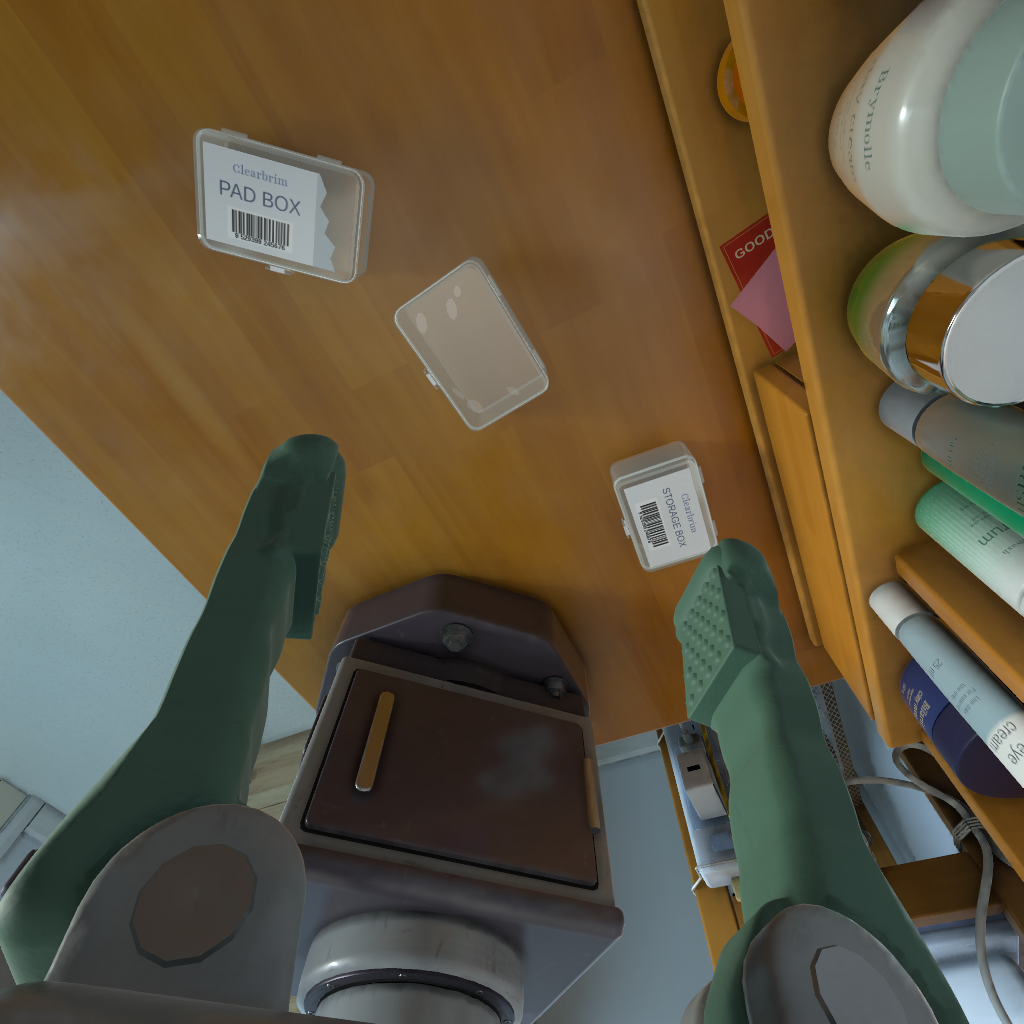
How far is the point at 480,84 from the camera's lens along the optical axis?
27.9cm

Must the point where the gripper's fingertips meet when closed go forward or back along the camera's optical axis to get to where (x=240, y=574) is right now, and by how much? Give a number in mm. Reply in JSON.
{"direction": "back", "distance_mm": 50}

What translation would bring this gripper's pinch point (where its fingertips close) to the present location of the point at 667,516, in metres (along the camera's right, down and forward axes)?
(0.104, -0.004, 0.235)

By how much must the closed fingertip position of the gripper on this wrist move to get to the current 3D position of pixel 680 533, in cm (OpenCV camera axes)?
(11.5, 0.8, 24.2)

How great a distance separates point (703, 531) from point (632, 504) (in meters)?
0.056

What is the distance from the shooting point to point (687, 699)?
114 mm

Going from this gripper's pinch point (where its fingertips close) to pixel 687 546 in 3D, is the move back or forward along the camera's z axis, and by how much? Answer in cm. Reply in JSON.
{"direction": "forward", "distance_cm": 24.8}

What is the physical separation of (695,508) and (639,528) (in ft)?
0.129

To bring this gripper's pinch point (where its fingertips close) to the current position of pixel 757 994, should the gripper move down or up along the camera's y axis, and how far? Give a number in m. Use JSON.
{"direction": "down", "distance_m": 0.042}

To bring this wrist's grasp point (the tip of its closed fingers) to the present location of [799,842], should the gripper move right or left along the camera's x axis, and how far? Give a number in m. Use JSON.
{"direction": "right", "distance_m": 0.036}

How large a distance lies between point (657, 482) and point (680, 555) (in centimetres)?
6.3

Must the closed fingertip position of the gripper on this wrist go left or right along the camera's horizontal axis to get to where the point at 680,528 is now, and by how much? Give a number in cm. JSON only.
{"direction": "right", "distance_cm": 11.4}

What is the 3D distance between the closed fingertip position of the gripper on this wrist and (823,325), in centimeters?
18.8

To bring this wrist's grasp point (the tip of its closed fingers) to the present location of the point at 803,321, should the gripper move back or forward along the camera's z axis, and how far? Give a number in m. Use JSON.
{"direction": "forward", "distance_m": 0.100}

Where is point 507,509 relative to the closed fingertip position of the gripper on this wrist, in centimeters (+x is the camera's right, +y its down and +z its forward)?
(-0.6, -0.9, 27.4)

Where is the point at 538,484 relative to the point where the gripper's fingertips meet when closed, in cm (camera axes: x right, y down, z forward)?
(1.7, -2.7, 26.2)

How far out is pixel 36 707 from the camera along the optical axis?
1687mm

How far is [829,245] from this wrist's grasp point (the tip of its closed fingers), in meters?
0.190

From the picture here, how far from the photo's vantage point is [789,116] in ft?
0.649

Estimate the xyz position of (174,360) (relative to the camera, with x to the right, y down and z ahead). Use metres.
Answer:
(-0.222, -0.100, 0.356)
